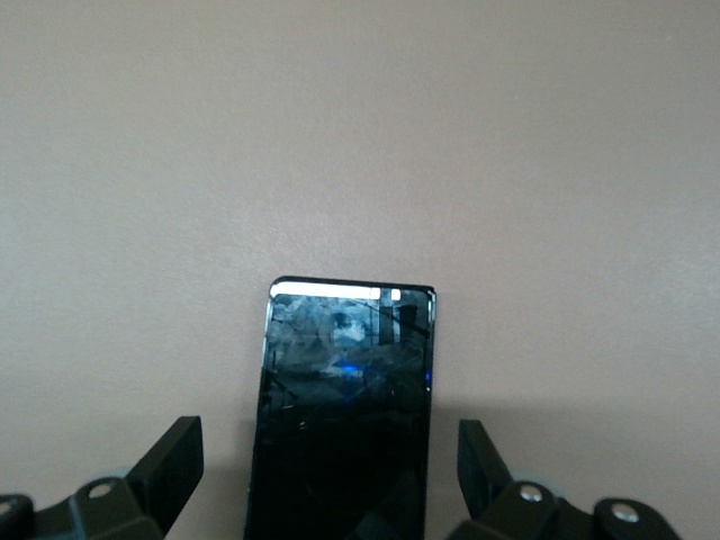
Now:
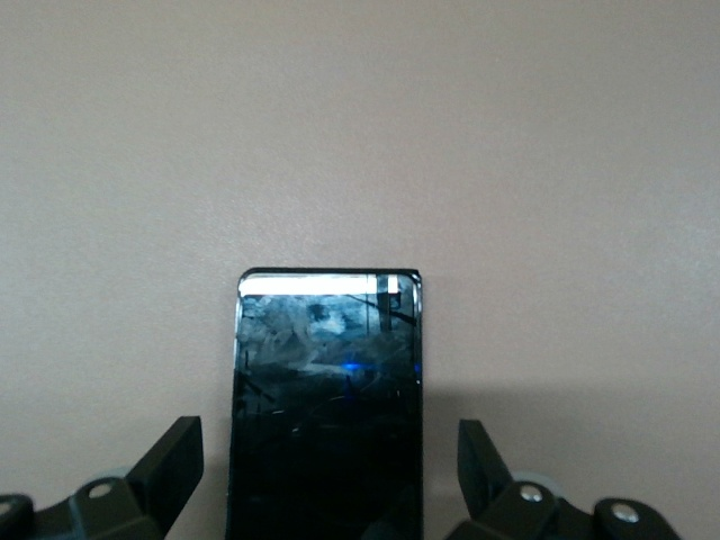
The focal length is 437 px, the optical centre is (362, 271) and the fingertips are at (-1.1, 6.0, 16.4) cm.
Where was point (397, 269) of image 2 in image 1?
[414, 285]
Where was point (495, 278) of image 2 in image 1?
[503, 298]
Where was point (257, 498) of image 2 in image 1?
[276, 485]
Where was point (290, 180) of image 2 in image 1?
[321, 197]
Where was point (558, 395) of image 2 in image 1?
[555, 409]
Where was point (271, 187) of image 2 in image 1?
[303, 202]
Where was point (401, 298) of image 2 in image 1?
[416, 312]
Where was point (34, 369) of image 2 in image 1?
[78, 356]
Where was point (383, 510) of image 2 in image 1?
[378, 500]
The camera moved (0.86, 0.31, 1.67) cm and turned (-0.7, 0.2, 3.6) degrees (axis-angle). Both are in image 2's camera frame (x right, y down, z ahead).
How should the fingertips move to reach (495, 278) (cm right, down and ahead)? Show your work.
In image 1: (503, 298)
Lens distortion: small
Corrected for the turn = (503, 298) rotated by (0.7, -0.2, -3.6) degrees = (502, 284)
Shift in x = 502 − 495 = 7 px, too small to triangulate
Depth ≈ 18.0 cm
Right of the camera = (x − centre x) × depth ÷ focal length = (495 − 362) × 18.0 ÷ 437 = 5.5 cm
Down from the camera = (y − centre y) × depth ÷ focal length = (278 − 271) × 18.0 ÷ 437 = 0.3 cm
Offset = (right, down, depth) − fingertips = (5.5, 0.3, 18.0) − (-1.1, 6.0, 16.4) = (6.6, -5.7, 1.6) cm
Between the fingers? no
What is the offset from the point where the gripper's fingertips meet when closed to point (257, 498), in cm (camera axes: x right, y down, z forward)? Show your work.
In image 1: (276, 485)
Lens distortion: small
Corrected for the turn = (276, 485) rotated by (0.7, -0.2, -3.6) degrees = (288, 484)
Shift in x = 288 − 257 = 31 px
Pixels from centre = 288 − 362 = -74 px
Depth = (focal length × move right − pixels from centre × move ahead) ÷ shift = (437 × 0.86 − (-74) × 1.67) ÷ 31 = (375.82 − (-123.58)) ÷ 31 = 499.4 ÷ 31 = 16.1 cm
Right of the camera = (x − centre x) × depth ÷ focal length = (257 − 362) × 16.1 ÷ 437 = -3.9 cm
Down from the camera = (y − centre y) × depth ÷ focal length = (498 − 271) × 16.1 ÷ 437 = 8.4 cm
Offset = (right, down, depth) − fingertips = (-3.9, 8.4, 16.1) − (-1.1, 6.0, 16.4) = (-2.8, 2.4, -0.3) cm
Between the fingers? no
